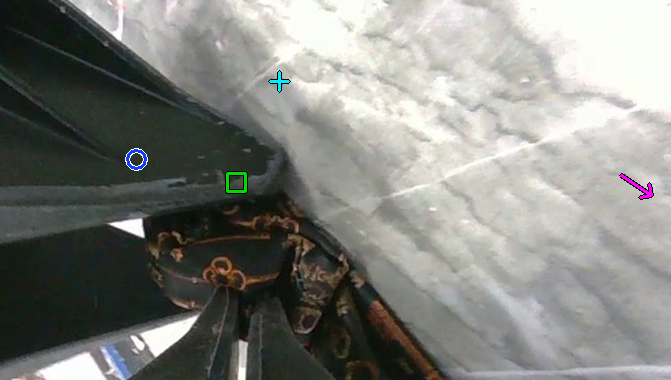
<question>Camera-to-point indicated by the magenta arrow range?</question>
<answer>8.4 centimetres</answer>
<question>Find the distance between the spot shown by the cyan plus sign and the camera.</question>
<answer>13.2 centimetres</answer>
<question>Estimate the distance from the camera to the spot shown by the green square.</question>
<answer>12.8 centimetres</answer>
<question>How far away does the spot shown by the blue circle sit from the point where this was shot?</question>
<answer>12.1 centimetres</answer>
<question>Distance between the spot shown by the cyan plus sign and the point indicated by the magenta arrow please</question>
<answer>7.7 centimetres</answer>
